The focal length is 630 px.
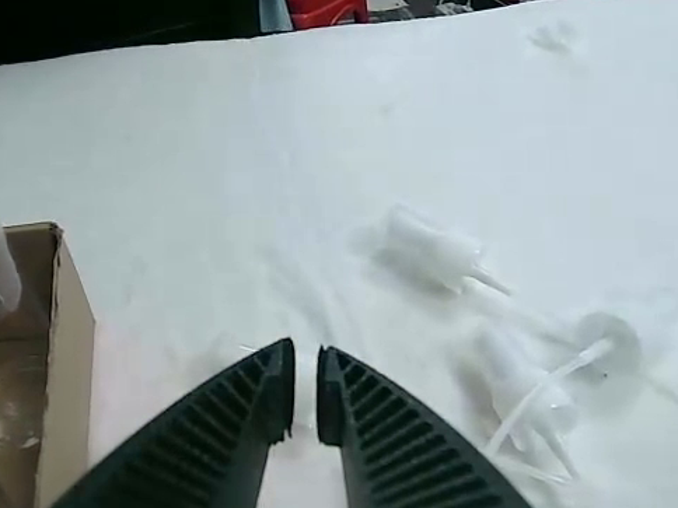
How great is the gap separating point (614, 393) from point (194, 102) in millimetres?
259

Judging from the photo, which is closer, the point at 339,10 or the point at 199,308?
the point at 199,308

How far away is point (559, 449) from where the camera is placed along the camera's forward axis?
0.20 meters

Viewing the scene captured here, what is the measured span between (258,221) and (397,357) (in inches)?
3.73

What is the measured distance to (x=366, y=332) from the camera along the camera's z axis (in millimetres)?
243

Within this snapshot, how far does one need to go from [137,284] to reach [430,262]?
0.12 m

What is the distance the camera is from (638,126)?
33.8 centimetres

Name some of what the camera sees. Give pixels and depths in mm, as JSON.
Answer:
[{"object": "white plastic spray tops", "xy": [433, 252], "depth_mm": 250}]

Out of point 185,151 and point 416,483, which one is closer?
point 416,483

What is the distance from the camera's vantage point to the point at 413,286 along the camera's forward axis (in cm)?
26.0

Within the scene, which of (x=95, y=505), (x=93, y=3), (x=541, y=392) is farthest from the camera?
(x=93, y=3)

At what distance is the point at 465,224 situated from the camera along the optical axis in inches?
11.23

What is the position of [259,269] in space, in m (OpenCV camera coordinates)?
(-0.034, 0.007, 0.266)

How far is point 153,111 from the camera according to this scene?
0.35 meters

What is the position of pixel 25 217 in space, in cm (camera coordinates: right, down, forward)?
(-14.3, -1.7, 28.9)

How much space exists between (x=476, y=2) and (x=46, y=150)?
1.75 metres

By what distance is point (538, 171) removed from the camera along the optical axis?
1.022ft

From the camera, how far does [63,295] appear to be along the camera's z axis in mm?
197
